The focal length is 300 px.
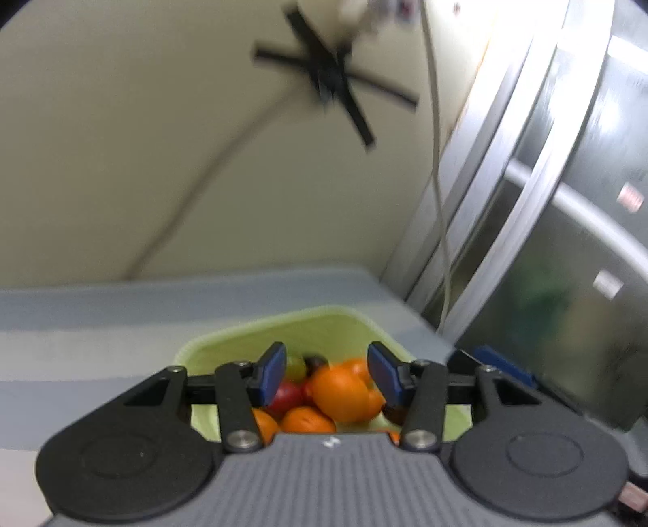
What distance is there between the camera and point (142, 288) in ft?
0.938

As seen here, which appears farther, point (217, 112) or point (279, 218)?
point (279, 218)

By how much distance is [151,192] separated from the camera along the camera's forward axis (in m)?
0.246

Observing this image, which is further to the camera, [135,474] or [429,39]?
[429,39]

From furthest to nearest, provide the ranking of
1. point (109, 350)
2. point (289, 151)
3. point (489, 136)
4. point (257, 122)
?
point (489, 136)
point (289, 151)
point (257, 122)
point (109, 350)

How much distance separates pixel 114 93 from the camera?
166mm

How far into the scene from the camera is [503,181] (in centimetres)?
41.7

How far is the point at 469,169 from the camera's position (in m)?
0.432

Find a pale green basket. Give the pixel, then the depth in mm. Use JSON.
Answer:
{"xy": [259, 333], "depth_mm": 215}

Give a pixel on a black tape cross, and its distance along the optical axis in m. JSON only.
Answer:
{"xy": [330, 81], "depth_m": 0.265}

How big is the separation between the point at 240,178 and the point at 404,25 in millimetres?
272

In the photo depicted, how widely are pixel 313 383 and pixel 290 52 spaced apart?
29.2 cm

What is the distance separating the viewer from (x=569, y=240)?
313 mm

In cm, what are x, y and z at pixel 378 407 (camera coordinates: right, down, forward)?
(3.4, 9.3, 20.4)

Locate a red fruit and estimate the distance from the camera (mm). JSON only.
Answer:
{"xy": [288, 399], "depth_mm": 206}

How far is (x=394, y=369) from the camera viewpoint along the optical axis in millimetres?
112

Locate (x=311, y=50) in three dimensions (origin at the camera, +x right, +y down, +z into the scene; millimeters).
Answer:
(-19, -221, 234)

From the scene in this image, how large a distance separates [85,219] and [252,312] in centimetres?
20.4

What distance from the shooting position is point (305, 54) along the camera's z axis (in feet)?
0.772

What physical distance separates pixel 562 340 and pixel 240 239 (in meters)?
0.449
